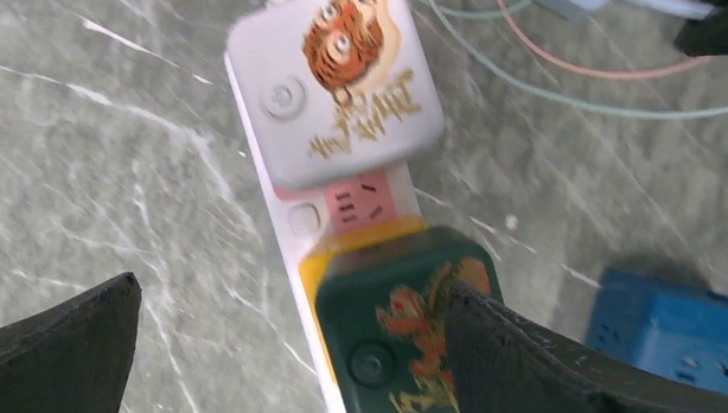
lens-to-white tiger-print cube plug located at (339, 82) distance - 0.158 m
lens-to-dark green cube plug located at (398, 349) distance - 0.159 m
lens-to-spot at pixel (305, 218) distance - 0.303 m
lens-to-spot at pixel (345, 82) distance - 0.157 m
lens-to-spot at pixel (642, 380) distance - 0.083 m
